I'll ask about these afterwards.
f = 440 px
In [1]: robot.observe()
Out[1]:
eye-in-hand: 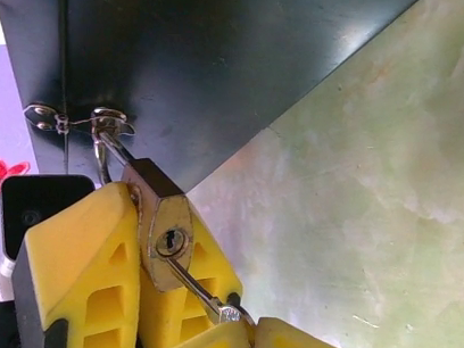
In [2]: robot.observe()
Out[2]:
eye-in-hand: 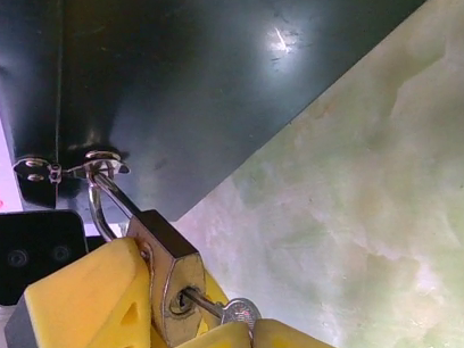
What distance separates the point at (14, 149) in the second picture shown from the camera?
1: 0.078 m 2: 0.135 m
2
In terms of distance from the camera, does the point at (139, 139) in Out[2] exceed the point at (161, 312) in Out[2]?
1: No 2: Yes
2
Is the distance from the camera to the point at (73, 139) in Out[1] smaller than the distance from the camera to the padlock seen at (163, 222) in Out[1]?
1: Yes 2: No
2
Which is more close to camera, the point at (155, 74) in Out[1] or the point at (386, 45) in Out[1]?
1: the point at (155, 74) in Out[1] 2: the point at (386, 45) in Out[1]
1
